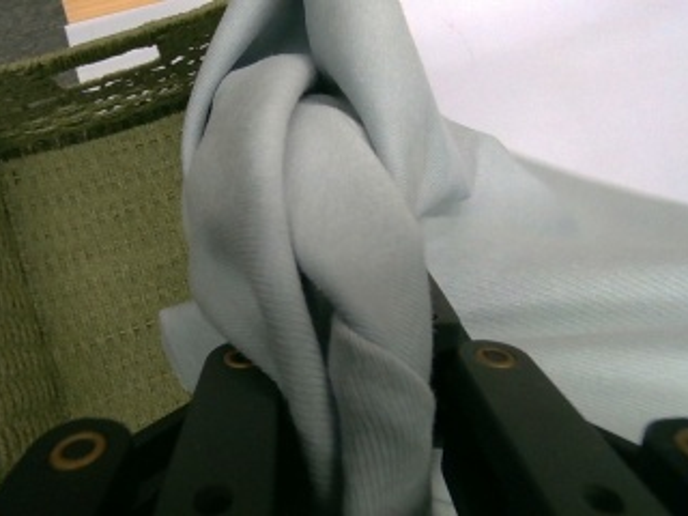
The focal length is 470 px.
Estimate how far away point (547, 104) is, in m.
0.446
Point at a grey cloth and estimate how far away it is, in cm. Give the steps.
Position in the image: (321, 155)
Opposite edges: (190, 258), (422, 258)
Span in the image = 422 - 190 = 232 px
Actual span ~ 4.1 cm
Depth = focal length * actual span / span in the image = 470 * 4.1 / 232 = 8.3 cm
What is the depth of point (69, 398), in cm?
38.1
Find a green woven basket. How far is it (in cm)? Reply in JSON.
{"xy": [41, 158], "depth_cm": 40.4}
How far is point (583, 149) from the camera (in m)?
0.444
